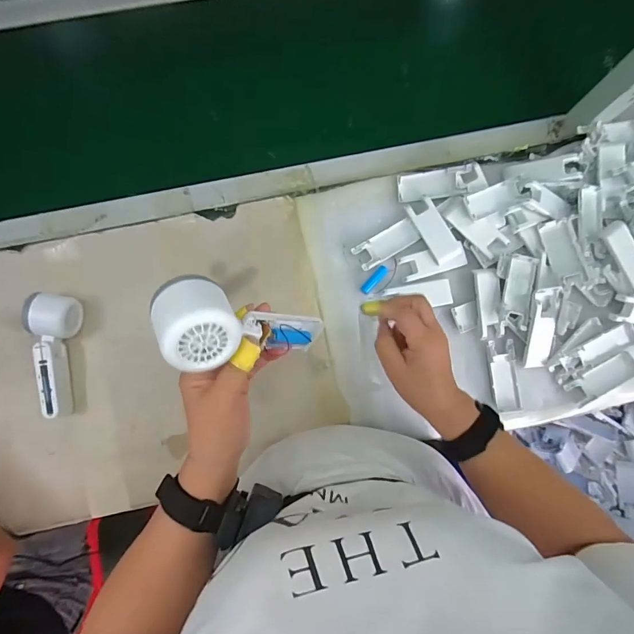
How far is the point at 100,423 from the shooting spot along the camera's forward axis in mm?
586

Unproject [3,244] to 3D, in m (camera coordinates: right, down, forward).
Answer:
(-0.452, -0.105, 0.592)

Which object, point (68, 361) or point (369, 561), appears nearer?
point (369, 561)

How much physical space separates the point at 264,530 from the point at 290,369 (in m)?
0.334

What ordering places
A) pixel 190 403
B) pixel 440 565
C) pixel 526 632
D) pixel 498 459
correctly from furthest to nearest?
1. pixel 498 459
2. pixel 190 403
3. pixel 440 565
4. pixel 526 632

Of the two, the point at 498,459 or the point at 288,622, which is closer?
the point at 288,622

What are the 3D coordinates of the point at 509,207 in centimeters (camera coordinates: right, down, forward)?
(27.5, -15.6, 58.7)

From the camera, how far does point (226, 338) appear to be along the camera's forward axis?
1.002 ft

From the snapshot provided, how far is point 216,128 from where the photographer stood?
64.2 centimetres

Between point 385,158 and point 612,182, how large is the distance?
0.321 metres

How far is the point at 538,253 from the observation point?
1.929ft

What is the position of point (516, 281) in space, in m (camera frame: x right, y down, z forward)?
(0.286, -0.051, 0.588)

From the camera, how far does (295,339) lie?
1.285ft

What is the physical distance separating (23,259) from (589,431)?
100.8cm

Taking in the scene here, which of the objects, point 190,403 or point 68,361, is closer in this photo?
point 190,403

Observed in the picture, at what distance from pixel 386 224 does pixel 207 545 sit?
47.0 cm

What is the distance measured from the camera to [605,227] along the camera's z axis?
581 mm

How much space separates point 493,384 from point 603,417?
0.342 meters

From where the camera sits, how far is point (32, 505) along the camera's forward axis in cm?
55.9

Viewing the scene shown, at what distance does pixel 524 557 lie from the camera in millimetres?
236

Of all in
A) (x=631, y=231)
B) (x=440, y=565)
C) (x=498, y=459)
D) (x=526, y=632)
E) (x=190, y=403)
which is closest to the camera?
(x=526, y=632)

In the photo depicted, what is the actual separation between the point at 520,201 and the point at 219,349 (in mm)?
492

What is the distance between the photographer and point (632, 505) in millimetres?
769
